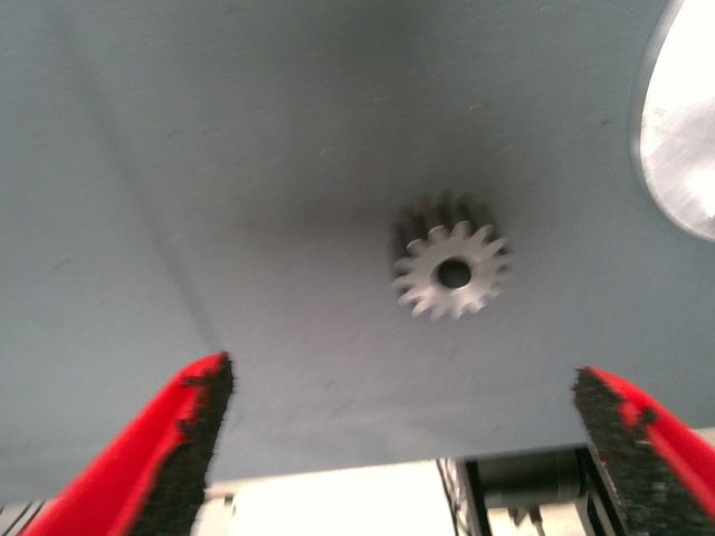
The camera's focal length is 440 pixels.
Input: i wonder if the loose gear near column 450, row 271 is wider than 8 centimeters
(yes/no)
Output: No
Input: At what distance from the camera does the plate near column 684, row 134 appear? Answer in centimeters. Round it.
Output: 14 centimeters or so.
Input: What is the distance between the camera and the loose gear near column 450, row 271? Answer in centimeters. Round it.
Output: It's 15 centimeters away.
